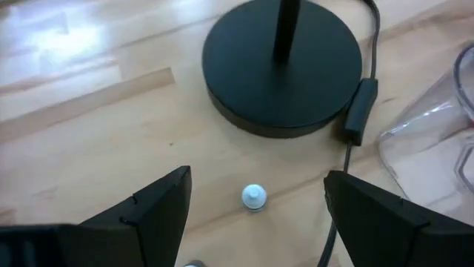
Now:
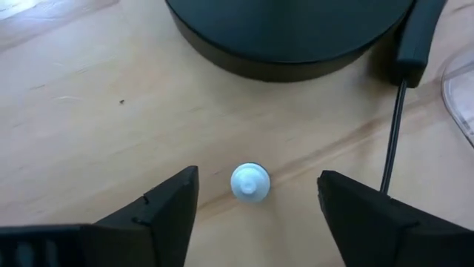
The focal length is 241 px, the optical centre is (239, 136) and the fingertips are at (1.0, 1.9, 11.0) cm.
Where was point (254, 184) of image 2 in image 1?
[258, 193]
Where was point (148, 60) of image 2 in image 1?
[190, 119]
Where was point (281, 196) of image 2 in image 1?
[274, 213]
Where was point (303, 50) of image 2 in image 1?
[289, 119]
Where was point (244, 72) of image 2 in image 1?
[252, 130]
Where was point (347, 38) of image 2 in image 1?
[316, 114]
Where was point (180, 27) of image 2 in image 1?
[214, 101]
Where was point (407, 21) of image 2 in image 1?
[351, 105]
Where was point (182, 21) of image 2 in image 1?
[216, 97]
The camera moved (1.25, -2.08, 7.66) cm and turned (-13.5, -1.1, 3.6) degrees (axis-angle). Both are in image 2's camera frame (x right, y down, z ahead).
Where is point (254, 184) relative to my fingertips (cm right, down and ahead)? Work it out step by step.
Same point in image 1: (258, 193)
Lens distortion: small
Corrected for the turn = (258, 193) rotated by (13.5, 1.1, -3.6) degrees = (264, 134)
Shift in y = 134 - 184 = -50 px
Pixels from centre = 134 - 136 = -2 px
Depth = (focal length * move down - pixels from centre * move ahead) / shift = (241 * (-2.08) - (-2) * 7.66) / (-50) = (-501.28 - (-15.32)) / (-50) = -485.96 / (-50) = 9.7 cm
Right of the camera = (x - centre x) * depth / focal length = (254 - 239) * 9.7 / 241 = 0.6 cm
Down from the camera = (y - centre y) * depth / focal length = (184 - 136) * 9.7 / 241 = 1.9 cm
From the fingertips = (right, down, depth) - fingertips = (0.6, 1.9, 9.7) - (1.0, 1.9, 11.0) = (-0.4, 0.0, -1.3) cm
Would closing now pinch that exact spot? yes
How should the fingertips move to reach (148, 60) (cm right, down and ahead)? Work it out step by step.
Same point in image 1: (190, 119)
Lens distortion: small
Corrected for the turn = (190, 119) rotated by (13.5, 1.1, -3.6) degrees = (190, 63)
Shift in x = 190 - 148 = 42 px
Pixels from centre = 190 - 239 = -49 px
Depth = (focal length * move right - pixels from centre * move ahead) / shift = (241 * 1.25 - (-49) * 7.66) / 42 = (301.25 - (-375.34)) / 42 = 676.59 / 42 = 16.1 cm
Right of the camera = (x - centre x) * depth / focal length = (148 - 239) * 16.1 / 241 = -6.1 cm
Down from the camera = (y - centre y) * depth / focal length = (60 - 136) * 16.1 / 241 = -5.1 cm
From the fingertips = (right, down, depth) - fingertips = (-6.1, -5.1, 16.1) - (1.0, 1.9, 11.0) = (-7.1, -7.0, 5.1) cm
Would closing now pinch that exact spot? no
